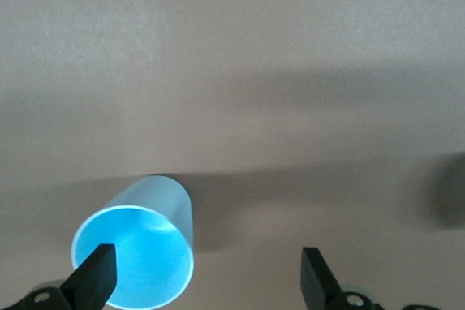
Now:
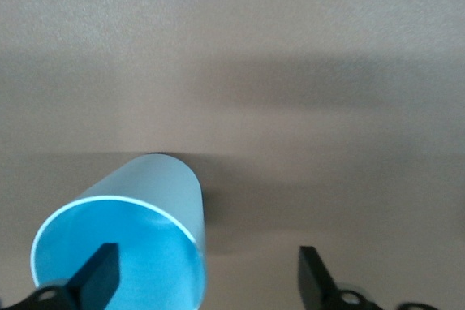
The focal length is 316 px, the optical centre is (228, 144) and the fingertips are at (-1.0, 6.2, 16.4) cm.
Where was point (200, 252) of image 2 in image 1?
[190, 247]
